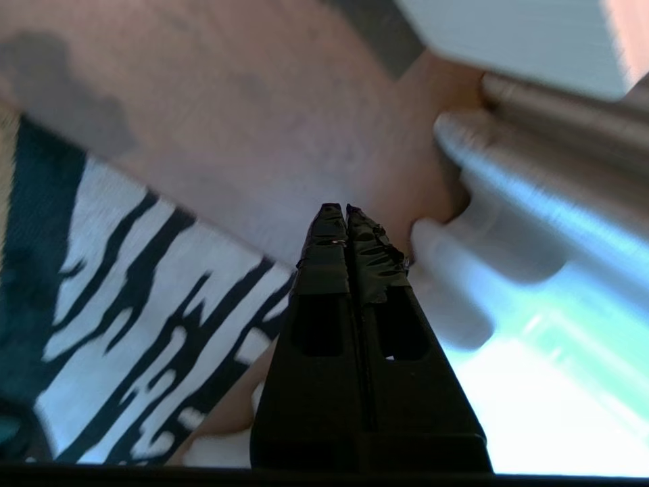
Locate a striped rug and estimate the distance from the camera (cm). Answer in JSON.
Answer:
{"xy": [139, 325], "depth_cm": 77.6}

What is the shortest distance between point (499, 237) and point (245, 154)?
50.7 centimetres

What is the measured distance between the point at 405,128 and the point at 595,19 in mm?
486

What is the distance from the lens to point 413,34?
746 millimetres

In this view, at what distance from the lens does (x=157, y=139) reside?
64.4 centimetres

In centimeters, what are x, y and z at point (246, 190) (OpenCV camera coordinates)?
(-13.6, -9.1, 74.8)

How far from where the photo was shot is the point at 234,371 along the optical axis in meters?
0.929

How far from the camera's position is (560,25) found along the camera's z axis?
15.03 inches

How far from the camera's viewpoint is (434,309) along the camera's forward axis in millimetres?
852

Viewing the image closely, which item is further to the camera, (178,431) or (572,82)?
(178,431)

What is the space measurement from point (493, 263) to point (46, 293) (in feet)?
2.538

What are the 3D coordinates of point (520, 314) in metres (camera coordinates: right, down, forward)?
(0.336, 0.123, 0.761)

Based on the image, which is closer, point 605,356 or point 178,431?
point 605,356

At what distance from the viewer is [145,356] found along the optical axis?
0.811m

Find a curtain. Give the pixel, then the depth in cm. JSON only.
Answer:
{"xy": [578, 203], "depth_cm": 63.3}

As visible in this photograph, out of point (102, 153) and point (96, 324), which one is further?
point (96, 324)

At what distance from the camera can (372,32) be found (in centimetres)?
71.2

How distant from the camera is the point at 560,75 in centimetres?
44.5

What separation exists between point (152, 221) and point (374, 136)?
422 mm
